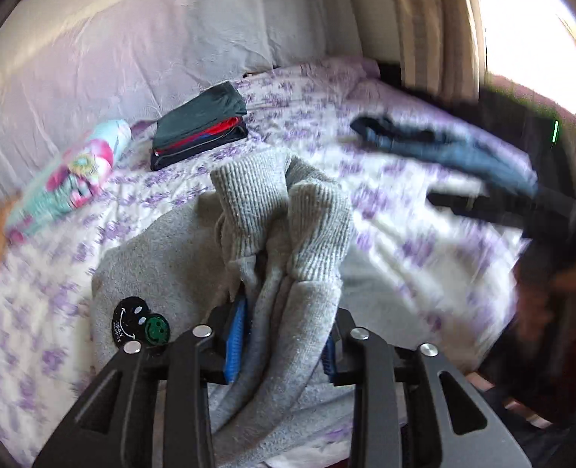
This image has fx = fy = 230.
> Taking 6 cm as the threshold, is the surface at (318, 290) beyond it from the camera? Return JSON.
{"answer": true}
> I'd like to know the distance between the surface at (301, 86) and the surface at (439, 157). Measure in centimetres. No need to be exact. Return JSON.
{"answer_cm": 60}
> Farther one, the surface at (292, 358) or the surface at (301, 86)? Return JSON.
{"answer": "surface at (301, 86)"}
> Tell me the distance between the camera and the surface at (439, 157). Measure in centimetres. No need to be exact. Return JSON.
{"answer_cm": 33}
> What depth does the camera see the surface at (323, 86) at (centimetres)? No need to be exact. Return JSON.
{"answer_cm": 73}
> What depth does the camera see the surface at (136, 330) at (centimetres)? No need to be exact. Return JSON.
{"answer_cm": 12}
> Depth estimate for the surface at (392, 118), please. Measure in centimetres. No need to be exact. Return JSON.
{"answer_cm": 55}
